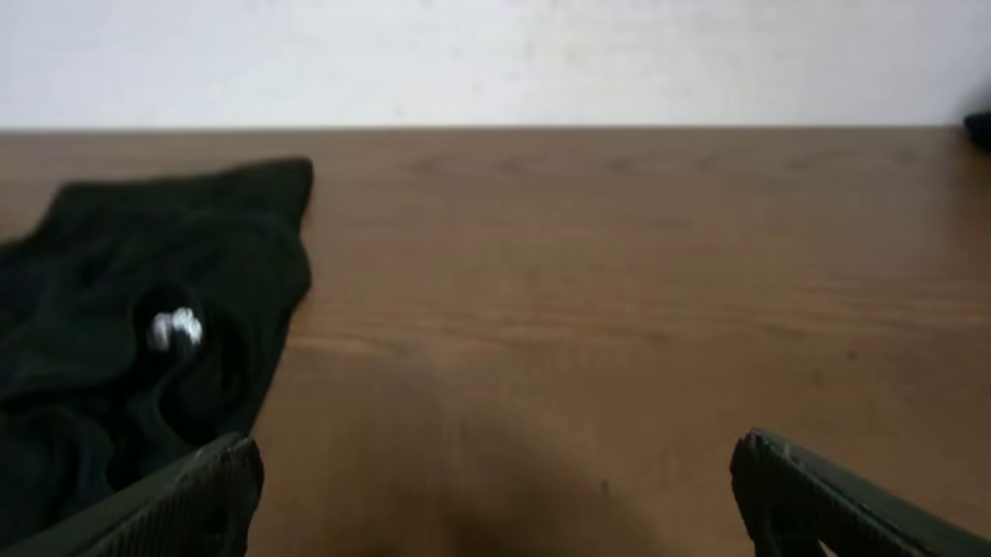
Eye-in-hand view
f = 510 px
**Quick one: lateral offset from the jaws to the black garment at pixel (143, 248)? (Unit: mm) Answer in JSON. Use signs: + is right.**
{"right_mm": -236}

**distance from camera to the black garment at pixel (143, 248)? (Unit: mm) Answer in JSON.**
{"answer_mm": 330}

